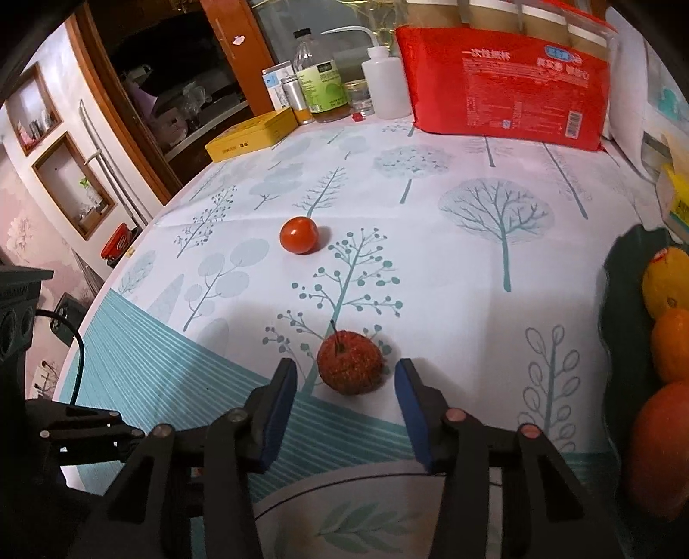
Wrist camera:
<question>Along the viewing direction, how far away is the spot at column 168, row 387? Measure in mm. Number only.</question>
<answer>162</answer>
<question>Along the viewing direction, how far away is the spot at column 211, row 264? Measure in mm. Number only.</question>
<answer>233</answer>
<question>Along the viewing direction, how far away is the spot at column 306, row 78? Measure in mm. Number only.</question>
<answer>339</answer>
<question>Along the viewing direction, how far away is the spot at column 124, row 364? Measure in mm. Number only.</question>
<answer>192</answer>
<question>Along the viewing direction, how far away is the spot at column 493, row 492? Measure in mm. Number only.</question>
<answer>80</answer>
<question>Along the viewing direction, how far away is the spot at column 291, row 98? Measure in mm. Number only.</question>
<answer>401</answer>
